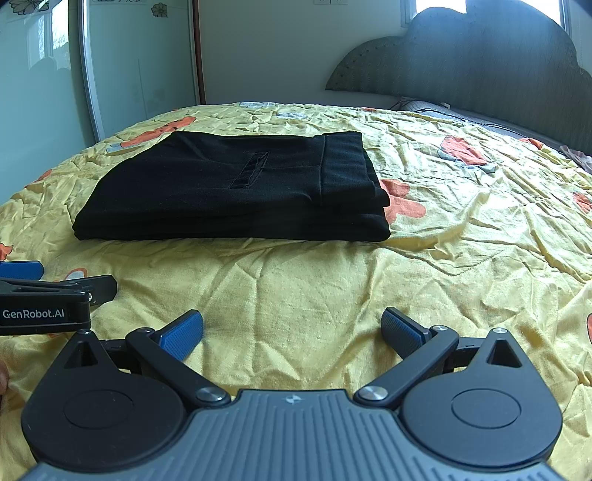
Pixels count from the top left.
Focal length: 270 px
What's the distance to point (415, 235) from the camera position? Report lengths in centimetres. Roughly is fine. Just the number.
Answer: 20
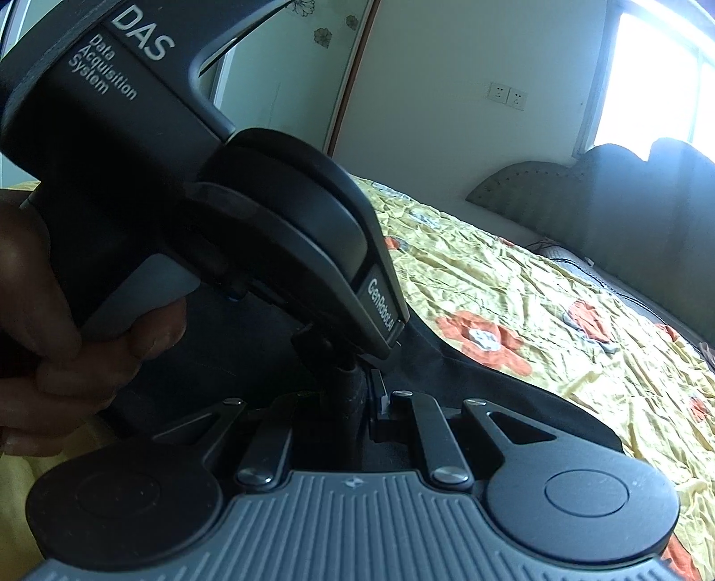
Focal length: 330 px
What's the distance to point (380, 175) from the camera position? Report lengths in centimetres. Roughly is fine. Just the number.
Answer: 160
